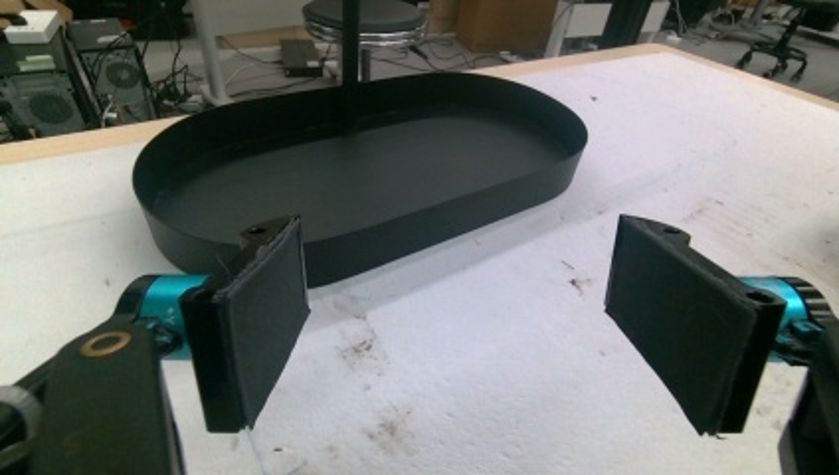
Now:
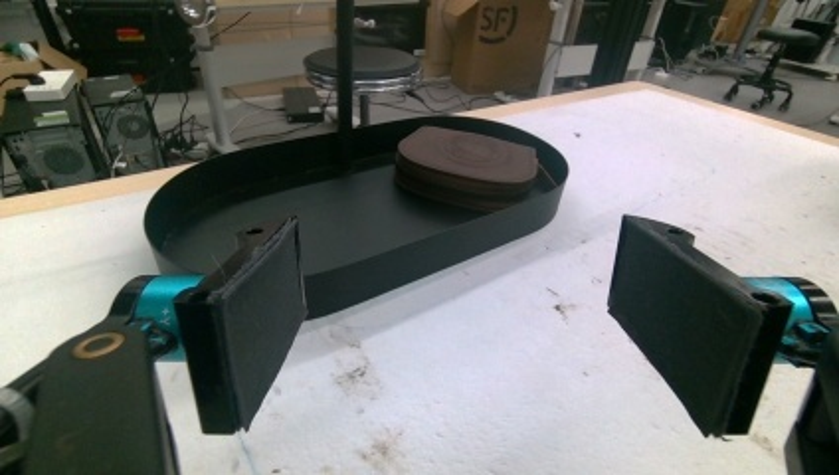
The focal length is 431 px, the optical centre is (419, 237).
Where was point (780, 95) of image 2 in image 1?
[794, 65]
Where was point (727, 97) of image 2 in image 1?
[739, 65]
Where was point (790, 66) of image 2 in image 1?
[807, 33]
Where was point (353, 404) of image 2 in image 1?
[359, 380]
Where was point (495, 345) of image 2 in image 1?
[508, 320]
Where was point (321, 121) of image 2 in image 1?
[320, 76]
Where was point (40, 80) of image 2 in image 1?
[22, 20]
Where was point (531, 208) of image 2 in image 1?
[546, 176]
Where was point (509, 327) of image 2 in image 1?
[523, 302]
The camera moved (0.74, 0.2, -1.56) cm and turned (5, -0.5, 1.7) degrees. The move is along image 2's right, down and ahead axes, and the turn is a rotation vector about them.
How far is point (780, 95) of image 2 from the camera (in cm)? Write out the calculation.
Same point in image 1: (794, 65)
Lens distortion: small
Without the rotation = (794, 65) rotated by (-5, 0.5, -1.7) degrees = (784, 95)
Parallax in x = 784 - 780 = 4 px, too small to triangulate
Depth by eye ≈ 305.8 cm
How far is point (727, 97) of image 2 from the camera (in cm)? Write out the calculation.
Same point in image 1: (739, 65)
Lens distortion: small
Without the rotation = (739, 65) rotated by (-5, 0.5, -1.7) degrees = (730, 97)
Parallax in x = 730 - 727 = 3 px, too small to triangulate
Depth by eye ≈ 293.2 cm
